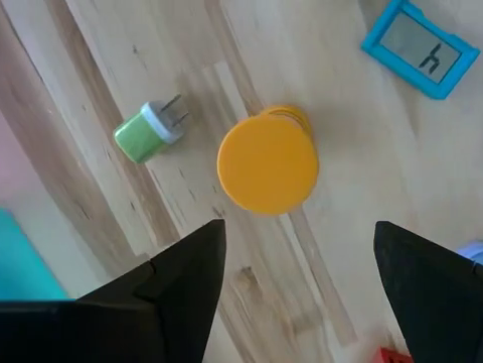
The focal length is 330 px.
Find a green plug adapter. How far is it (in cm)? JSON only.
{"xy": [148, 131], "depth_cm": 21.1}
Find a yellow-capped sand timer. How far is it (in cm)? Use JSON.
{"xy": [268, 160], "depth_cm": 13.8}
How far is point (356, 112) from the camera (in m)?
0.225
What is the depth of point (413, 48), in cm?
20.0
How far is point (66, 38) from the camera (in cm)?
22.7
